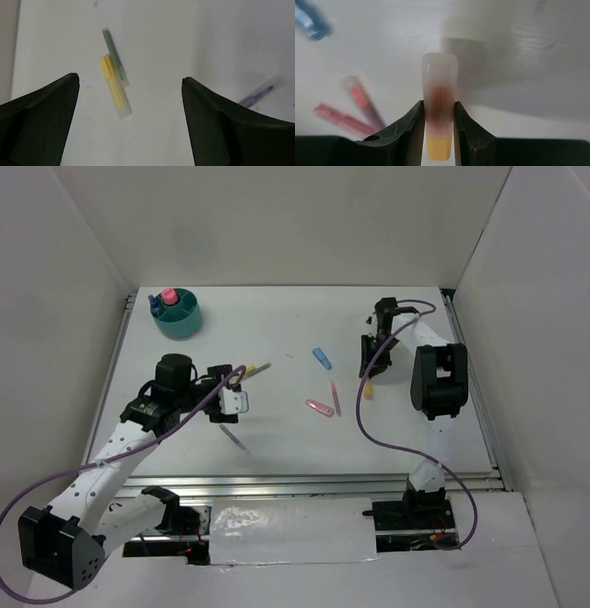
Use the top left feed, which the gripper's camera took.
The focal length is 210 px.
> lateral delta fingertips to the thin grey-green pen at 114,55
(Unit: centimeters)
Should be 3.9 centimeters left.
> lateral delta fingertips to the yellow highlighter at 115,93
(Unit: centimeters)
Should be 3.5 centimeters left.
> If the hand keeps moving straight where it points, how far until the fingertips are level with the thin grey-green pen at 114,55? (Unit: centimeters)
The thin grey-green pen at 114,55 is 16.9 centimeters ahead.
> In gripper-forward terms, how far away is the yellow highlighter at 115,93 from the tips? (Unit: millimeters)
Looks like 108 millimeters.
